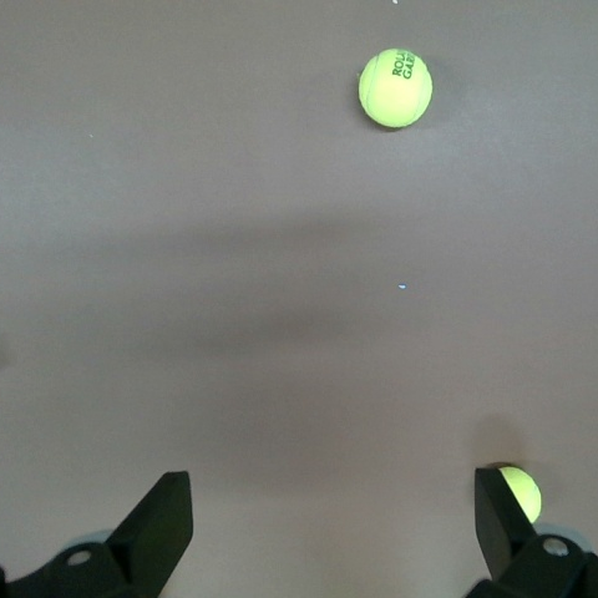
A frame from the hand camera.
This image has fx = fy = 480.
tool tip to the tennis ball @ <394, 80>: 0.366 m
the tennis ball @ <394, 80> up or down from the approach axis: up
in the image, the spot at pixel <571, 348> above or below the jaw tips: above
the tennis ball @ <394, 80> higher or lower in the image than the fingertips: higher
